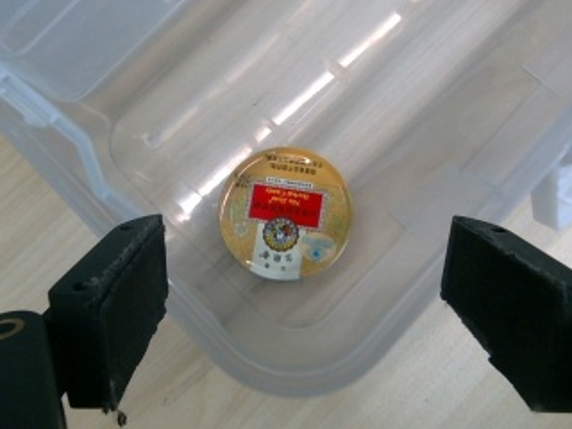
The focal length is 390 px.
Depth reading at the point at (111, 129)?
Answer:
0.234 m
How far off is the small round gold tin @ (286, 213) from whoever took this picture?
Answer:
0.200 m
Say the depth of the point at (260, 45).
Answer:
0.242 m
